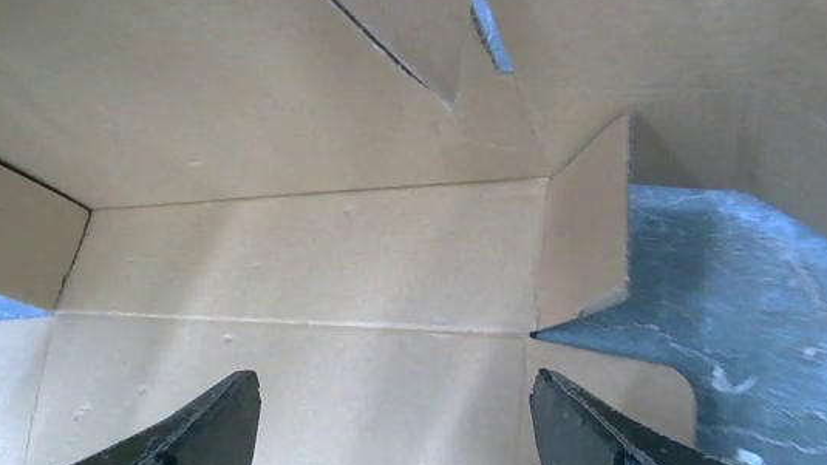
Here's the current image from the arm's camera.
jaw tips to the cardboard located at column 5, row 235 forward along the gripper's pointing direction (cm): 13.5
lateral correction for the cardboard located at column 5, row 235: left
